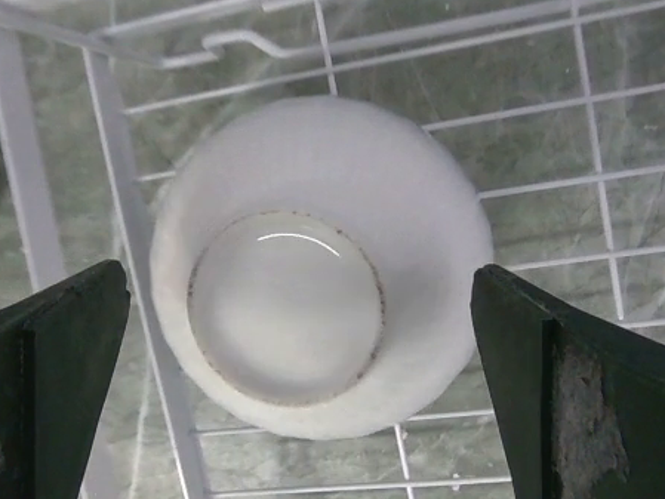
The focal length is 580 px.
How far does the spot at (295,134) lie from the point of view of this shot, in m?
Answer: 0.165 meters
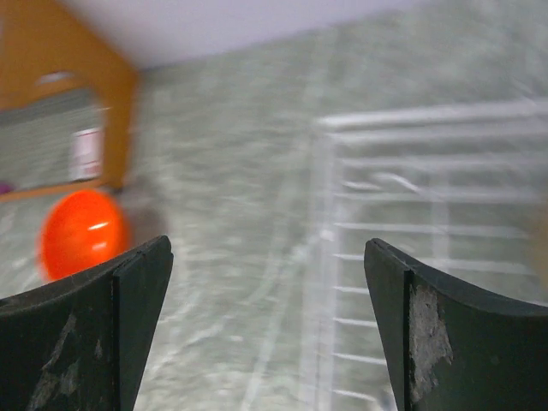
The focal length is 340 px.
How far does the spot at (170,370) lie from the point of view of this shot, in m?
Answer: 0.360 meters
